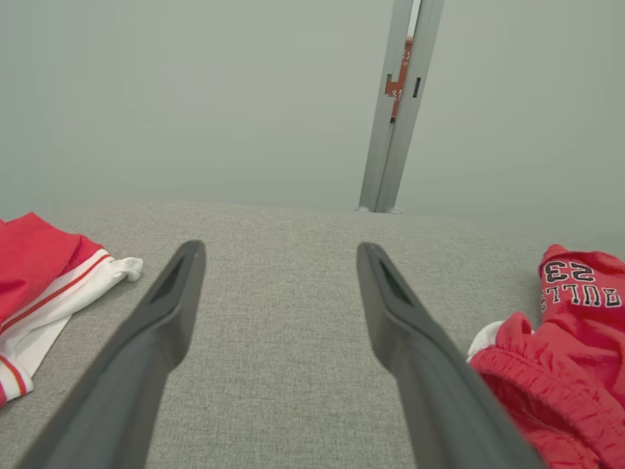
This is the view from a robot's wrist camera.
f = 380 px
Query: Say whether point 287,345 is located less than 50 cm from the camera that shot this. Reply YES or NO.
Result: YES
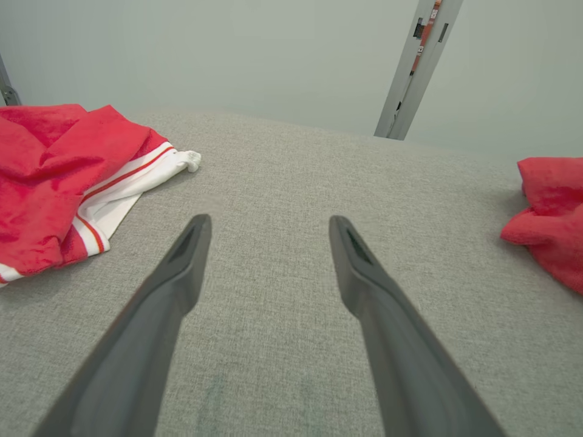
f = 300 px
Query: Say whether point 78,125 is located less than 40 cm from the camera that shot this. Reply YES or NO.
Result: YES
